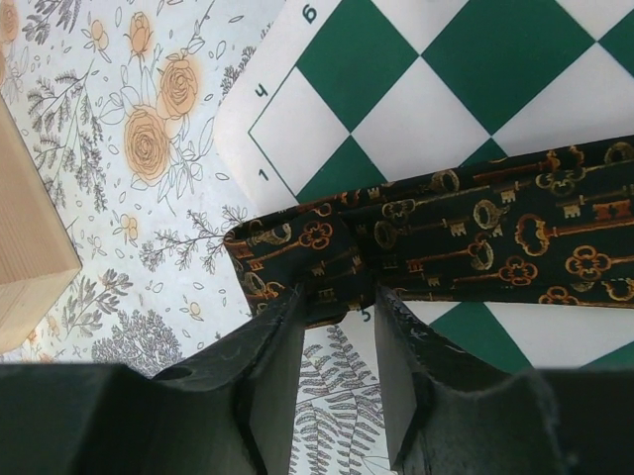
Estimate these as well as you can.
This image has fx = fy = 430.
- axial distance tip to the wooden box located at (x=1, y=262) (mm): 71
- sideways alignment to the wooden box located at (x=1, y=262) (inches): left 8.0
